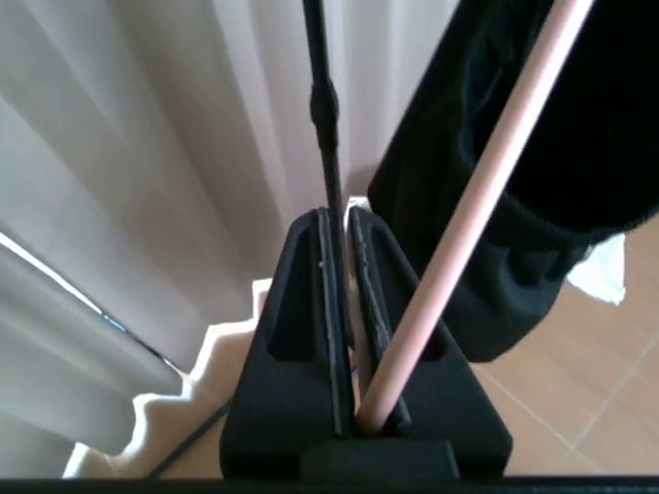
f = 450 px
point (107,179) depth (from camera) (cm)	69.8
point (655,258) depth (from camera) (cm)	129.3
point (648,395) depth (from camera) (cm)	109.6
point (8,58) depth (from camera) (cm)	49.8
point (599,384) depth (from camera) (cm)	112.1
